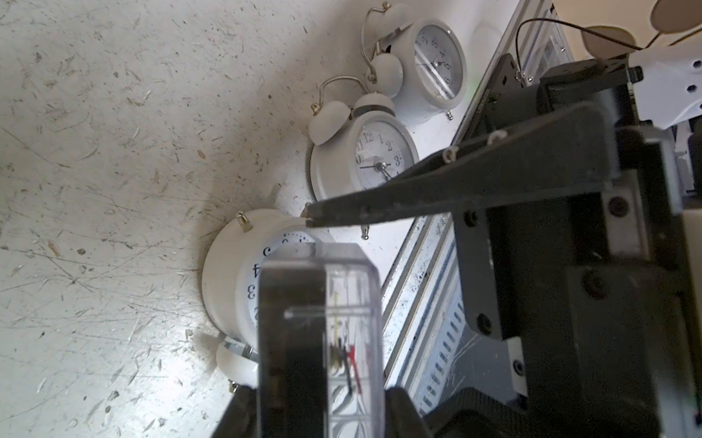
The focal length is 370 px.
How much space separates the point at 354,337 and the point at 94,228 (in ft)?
0.599

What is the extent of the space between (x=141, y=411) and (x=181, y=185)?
124mm

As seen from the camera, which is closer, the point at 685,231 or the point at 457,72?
the point at 685,231

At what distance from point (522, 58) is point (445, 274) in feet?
1.098

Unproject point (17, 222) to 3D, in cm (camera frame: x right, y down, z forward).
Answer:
(-16.4, 0.2, 16.9)

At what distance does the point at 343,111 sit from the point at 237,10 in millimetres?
101

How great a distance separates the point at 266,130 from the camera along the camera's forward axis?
0.262 metres

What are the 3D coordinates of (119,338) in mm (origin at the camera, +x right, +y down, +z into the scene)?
(-129, 62, 200)

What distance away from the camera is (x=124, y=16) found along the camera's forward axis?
0.656 ft

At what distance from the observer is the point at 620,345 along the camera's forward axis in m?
0.107

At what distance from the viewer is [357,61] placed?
0.324 m

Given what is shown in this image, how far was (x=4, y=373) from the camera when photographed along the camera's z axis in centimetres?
16.7

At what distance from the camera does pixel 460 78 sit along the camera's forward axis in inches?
13.72

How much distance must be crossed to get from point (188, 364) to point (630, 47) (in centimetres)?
77.7

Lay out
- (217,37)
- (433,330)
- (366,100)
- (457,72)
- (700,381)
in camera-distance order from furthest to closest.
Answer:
(433,330) > (457,72) > (366,100) > (217,37) > (700,381)

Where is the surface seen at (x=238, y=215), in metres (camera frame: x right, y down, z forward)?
(-0.072, -0.002, 0.231)

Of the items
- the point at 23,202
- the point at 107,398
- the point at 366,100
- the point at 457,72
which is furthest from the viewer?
the point at 457,72

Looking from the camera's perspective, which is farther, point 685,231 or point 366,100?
point 366,100

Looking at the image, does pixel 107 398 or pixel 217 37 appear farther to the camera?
pixel 217 37

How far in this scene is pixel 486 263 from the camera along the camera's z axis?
13.9 cm

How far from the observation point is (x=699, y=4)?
556 millimetres

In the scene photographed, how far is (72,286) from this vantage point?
0.185 metres

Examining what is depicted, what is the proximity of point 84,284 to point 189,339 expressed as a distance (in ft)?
0.221
